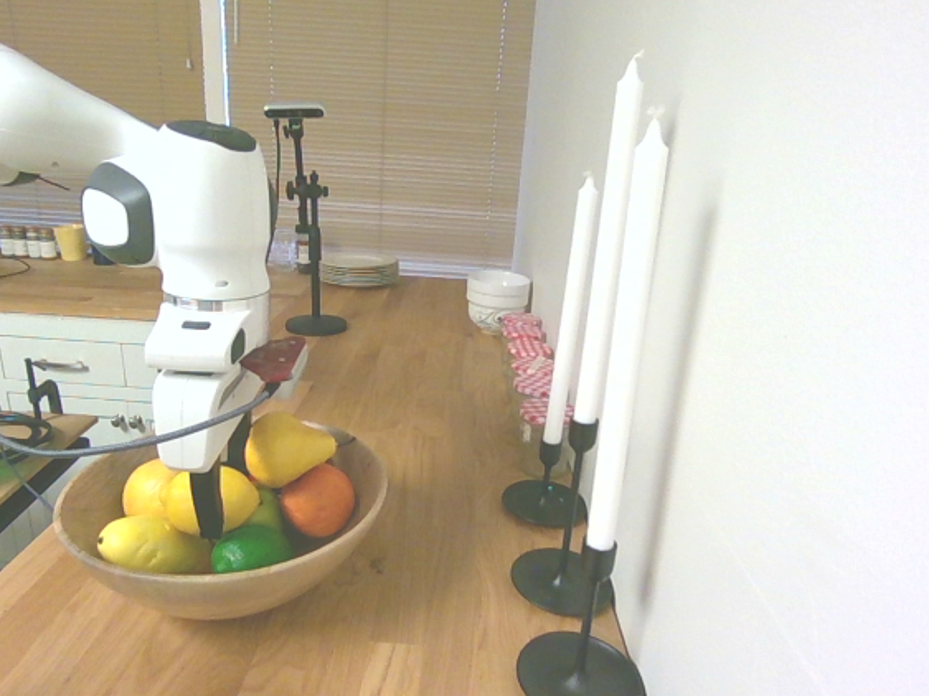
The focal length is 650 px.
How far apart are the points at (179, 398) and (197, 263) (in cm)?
10.5
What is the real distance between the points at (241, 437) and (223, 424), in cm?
10.9
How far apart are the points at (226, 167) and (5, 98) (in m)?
0.300
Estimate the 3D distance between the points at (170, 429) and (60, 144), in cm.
36.0
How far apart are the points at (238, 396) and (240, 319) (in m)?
0.090
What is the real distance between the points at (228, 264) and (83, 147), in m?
0.287
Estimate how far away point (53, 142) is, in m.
0.646
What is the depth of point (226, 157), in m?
0.480
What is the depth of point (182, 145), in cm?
47.8
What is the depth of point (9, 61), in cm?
63.0
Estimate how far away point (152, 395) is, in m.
0.480
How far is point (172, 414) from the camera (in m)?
0.481
